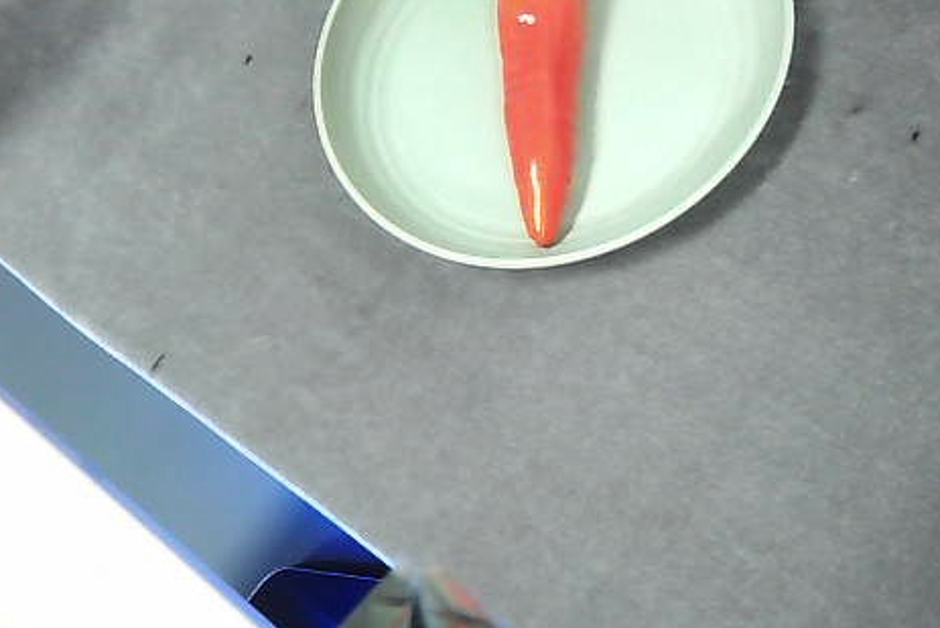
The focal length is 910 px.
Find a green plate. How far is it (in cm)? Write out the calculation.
Location: (646, 110)
Edges: (313, 99), (778, 99)
Size in the image = 778 - 313 = 465 px
Physical size ≈ 19.6 cm
Depth = focal length · physical size / size in the image = 910 · 19.6 / 465 = 38.4 cm
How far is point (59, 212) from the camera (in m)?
0.461
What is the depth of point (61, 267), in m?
0.450
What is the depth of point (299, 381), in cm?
40.1
